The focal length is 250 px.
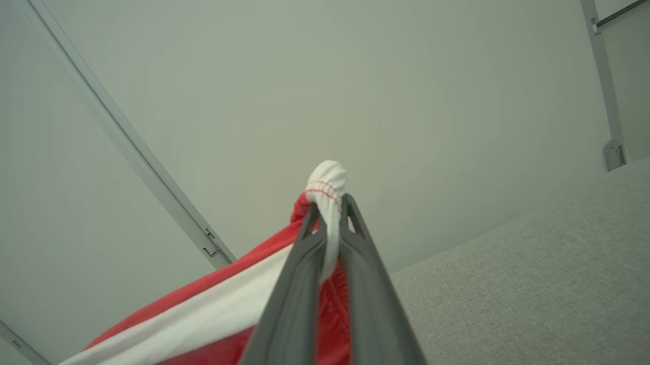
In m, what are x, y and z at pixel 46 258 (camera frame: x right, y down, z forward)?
(-0.755, 0.211, 0.641)

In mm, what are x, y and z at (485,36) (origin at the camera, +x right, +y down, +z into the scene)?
(307, -278, 471)

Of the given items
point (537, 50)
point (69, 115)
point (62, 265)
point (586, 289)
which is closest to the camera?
point (586, 289)

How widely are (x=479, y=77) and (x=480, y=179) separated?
0.216 meters

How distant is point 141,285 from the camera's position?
66.5cm

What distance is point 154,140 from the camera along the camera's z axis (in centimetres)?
55.5

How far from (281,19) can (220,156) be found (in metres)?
0.309

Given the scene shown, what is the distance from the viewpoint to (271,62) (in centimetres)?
50.3

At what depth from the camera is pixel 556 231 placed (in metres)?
0.283

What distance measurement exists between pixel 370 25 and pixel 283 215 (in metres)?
0.443

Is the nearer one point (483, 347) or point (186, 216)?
point (483, 347)

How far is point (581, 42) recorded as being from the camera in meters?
0.463

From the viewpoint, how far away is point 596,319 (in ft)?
0.607

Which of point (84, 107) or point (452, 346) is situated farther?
point (84, 107)

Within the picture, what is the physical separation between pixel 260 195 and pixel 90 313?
0.648 m

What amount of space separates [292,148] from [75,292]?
753 mm

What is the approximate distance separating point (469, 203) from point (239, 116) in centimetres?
54.8

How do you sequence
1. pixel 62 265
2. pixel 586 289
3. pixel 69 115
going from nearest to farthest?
pixel 586 289
pixel 69 115
pixel 62 265

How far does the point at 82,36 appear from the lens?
49.2 cm

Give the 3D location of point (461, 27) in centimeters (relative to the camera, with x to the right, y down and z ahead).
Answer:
(26.0, -29.3, 46.9)

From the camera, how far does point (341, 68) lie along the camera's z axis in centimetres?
50.0

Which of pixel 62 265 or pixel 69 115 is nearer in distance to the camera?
pixel 69 115

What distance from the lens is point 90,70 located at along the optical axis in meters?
0.512
